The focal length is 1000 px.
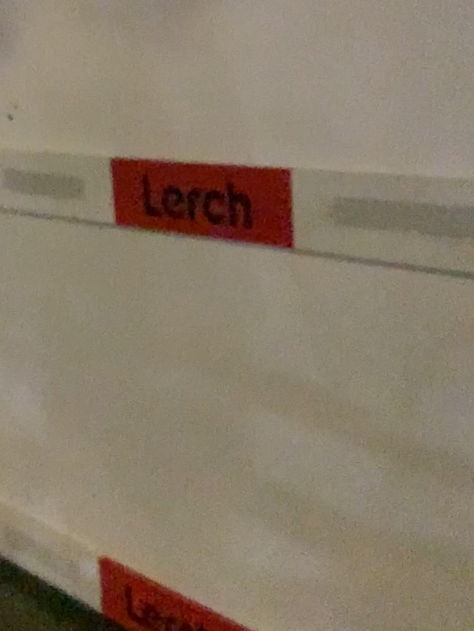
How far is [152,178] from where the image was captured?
2.05 meters

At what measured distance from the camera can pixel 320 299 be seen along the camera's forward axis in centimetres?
185

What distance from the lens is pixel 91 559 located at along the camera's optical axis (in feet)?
8.30

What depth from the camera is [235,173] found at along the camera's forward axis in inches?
74.7

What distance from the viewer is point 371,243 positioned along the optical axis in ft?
5.66

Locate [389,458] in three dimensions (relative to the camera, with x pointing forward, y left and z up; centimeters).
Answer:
(182, -27, -25)

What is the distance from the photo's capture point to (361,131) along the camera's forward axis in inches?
66.7

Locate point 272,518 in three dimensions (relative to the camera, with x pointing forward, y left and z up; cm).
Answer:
(207, -7, -41)

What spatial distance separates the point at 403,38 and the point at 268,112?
32 centimetres

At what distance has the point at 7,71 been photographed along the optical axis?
233cm

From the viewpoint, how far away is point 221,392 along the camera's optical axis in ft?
6.84

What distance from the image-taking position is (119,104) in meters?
2.09

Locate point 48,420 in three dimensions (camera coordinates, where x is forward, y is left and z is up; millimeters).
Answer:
(2544, 475, -265)

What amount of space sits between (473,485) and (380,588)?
1.05ft
